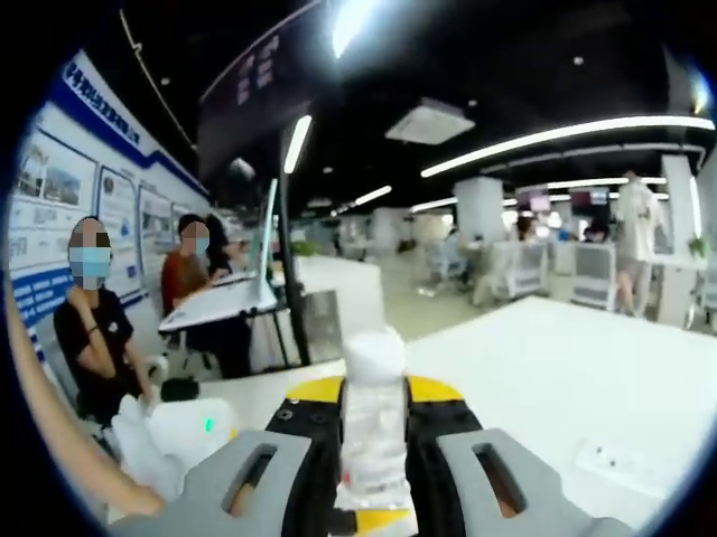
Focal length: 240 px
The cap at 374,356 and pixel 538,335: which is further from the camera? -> pixel 538,335
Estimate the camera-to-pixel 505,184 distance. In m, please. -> 4.81
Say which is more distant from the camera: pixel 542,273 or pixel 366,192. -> pixel 366,192
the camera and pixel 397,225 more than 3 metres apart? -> Yes.
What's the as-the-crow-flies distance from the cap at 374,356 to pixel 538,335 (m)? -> 0.55
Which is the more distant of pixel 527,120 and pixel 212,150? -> pixel 527,120
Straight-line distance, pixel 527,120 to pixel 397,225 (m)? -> 3.57
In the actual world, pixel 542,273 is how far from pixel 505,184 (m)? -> 3.74
